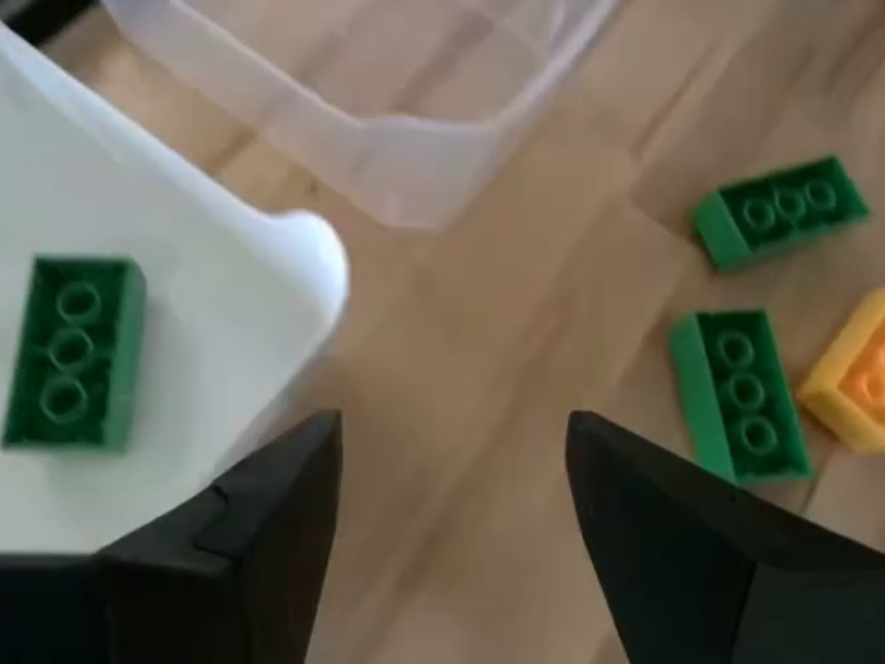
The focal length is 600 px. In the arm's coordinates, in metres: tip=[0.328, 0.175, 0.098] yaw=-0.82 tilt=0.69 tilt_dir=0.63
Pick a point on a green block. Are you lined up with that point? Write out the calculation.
Green block: at (70, 351)
Spot straight below the gripper: (408, 493)
Gap right in the picture ≈ -0.115 m
Gap up in the picture ≈ 0.043 m
Picture right, in the arm's axes = (cos(yaw), sin(yaw)) = (cos(-0.82), sin(-0.82)) = (0.682, -0.731)
Picture up, in the arm's axes = (-sin(yaw), cos(yaw)) = (0.731, 0.682)
Move = gap right × picture right + gap up × picture up = -0.115 × (0.682, -0.731) + 0.043 × (0.731, 0.682) = (-0.047, 0.113) m
New position = tip + move = (0.328, 0.175) + (-0.047, 0.113) = (0.281, 0.288) m
Distance to move = √((-0.047)² + 0.113²) = 0.122 m
Lined up (within 0.02 m)? 0.122 ≥ 0.02, so no
